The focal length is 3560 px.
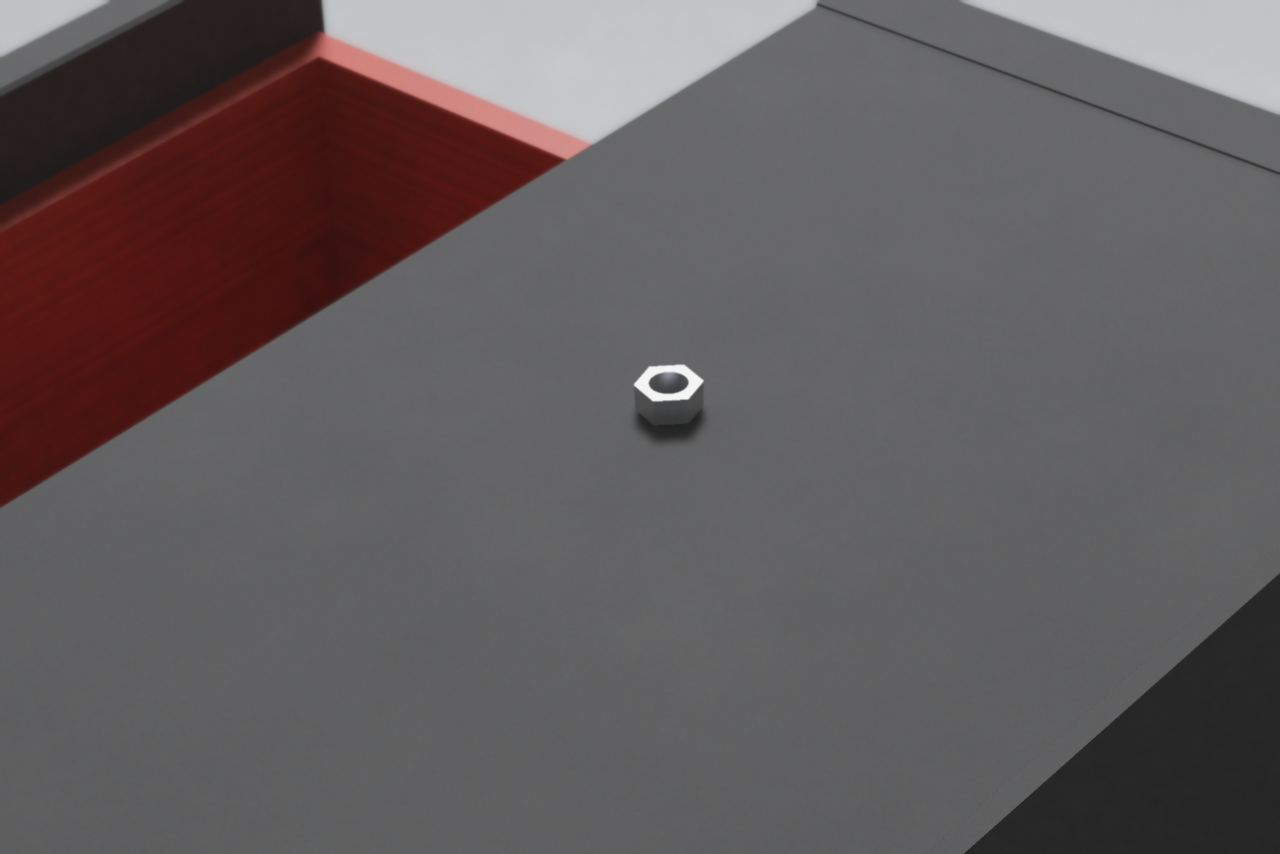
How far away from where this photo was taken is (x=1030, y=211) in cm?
62.2

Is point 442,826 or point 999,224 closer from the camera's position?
point 442,826

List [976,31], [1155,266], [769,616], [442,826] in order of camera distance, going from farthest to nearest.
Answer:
[976,31], [1155,266], [769,616], [442,826]

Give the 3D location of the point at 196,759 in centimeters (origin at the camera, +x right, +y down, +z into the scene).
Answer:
(-6.3, 4.7, 50.7)

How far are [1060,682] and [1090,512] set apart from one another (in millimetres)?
42

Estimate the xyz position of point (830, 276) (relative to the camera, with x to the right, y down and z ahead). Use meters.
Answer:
(0.032, -0.026, 0.606)

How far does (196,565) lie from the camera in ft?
1.787

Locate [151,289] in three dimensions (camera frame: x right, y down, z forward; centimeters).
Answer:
(-10.3, -2.9, 75.0)

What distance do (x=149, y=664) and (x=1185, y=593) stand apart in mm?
154

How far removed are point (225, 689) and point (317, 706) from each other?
1.4 centimetres

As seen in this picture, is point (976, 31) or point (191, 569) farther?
point (976, 31)

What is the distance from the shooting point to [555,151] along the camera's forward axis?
729 mm

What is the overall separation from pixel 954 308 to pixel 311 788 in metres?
0.155

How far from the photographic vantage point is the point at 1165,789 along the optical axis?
1.742ft

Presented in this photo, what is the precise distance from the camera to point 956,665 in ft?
1.704

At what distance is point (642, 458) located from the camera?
56.4 cm

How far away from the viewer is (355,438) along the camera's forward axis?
0.571 m

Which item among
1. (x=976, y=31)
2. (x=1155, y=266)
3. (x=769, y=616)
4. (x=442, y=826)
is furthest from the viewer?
(x=976, y=31)

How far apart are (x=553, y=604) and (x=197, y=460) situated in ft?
0.229

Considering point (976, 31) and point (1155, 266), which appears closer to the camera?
point (1155, 266)

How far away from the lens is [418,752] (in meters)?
0.507

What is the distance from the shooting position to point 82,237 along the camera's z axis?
0.728m

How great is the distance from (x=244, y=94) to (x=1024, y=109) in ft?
0.606
